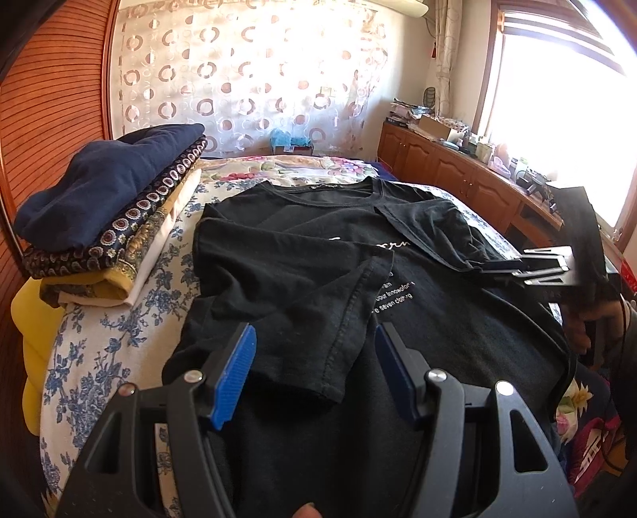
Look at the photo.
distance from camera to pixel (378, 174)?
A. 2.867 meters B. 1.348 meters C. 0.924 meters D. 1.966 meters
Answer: B. 1.348 meters
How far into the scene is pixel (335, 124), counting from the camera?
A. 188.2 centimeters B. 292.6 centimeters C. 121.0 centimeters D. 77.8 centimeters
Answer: A. 188.2 centimeters
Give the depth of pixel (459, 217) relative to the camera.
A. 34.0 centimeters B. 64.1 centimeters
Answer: A. 34.0 centimeters
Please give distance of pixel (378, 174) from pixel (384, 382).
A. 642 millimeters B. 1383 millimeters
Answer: B. 1383 millimeters
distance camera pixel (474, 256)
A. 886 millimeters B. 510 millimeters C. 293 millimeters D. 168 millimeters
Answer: C. 293 millimeters
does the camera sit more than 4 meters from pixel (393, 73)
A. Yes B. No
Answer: B. No
